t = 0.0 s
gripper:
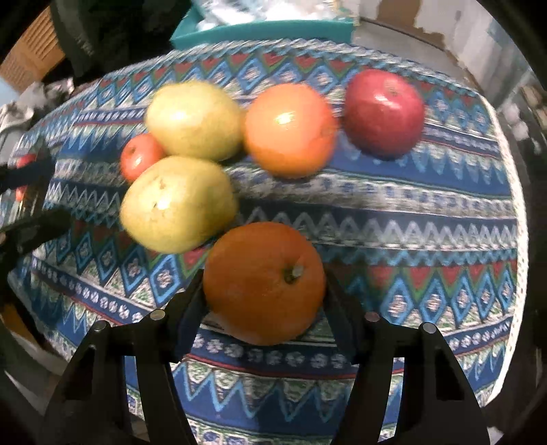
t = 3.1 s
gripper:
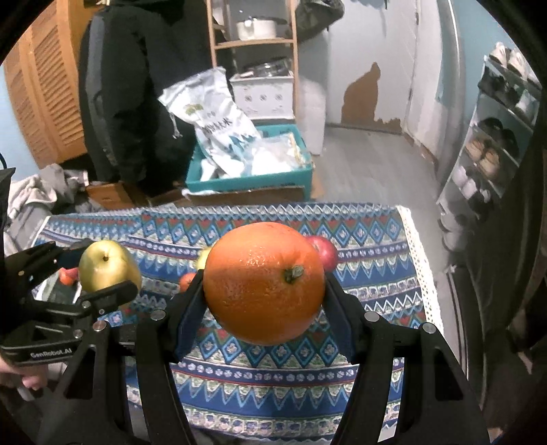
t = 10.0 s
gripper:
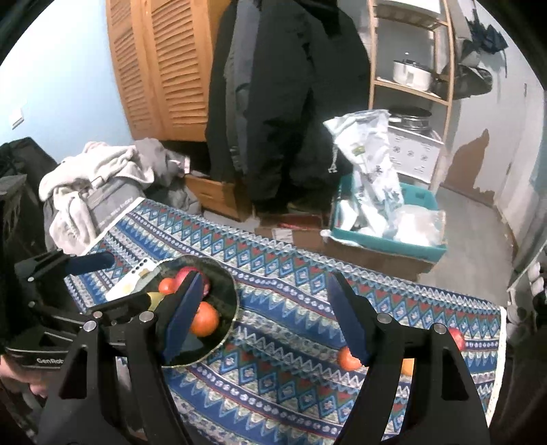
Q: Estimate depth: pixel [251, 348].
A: 29.5 centimetres
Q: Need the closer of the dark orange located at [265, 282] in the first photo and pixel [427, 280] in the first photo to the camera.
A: the dark orange located at [265, 282] in the first photo
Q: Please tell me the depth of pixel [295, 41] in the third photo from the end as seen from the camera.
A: 17.1 centimetres
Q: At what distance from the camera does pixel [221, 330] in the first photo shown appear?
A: 13.2 centimetres
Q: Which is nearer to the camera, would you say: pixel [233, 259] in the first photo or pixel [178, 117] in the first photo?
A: pixel [233, 259] in the first photo
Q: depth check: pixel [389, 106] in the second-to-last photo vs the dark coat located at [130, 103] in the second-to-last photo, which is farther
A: pixel [389, 106] in the second-to-last photo
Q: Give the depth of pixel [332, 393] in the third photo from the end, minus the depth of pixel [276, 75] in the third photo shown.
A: -34.9 centimetres
